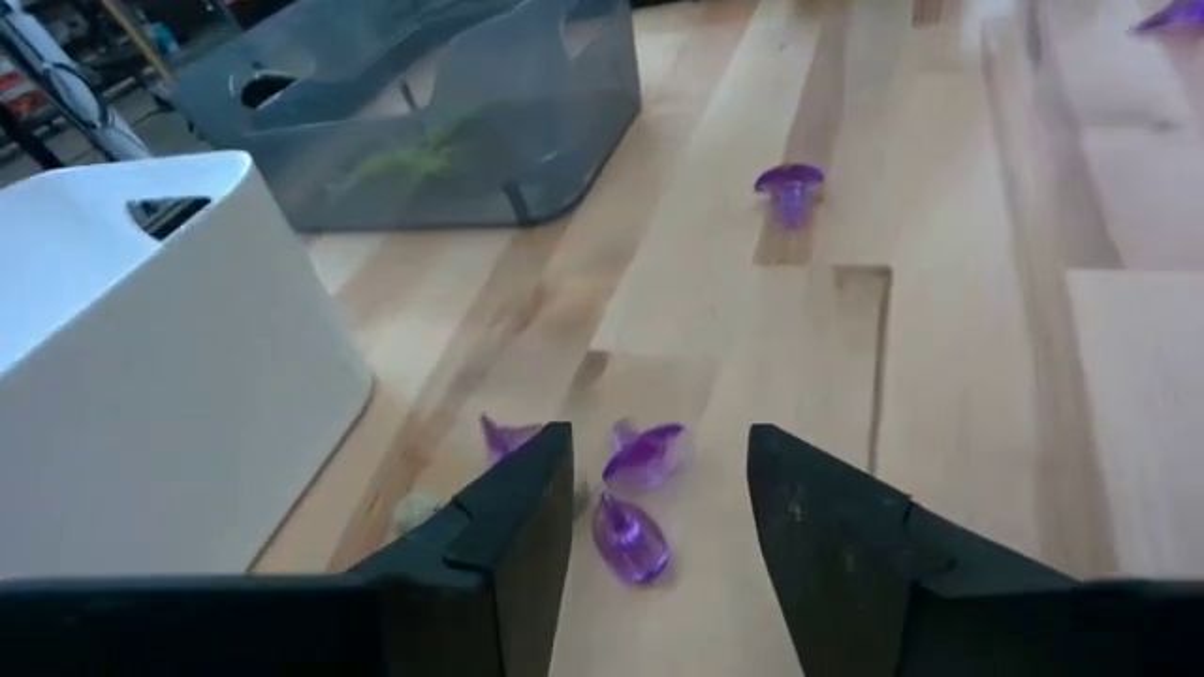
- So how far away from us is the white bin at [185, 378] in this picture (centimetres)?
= 14.6
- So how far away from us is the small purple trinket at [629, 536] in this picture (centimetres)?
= 14.3
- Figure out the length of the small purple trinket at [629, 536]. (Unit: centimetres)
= 2.3
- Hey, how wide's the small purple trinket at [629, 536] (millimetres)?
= 15
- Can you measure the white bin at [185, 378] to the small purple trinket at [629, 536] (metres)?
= 0.113
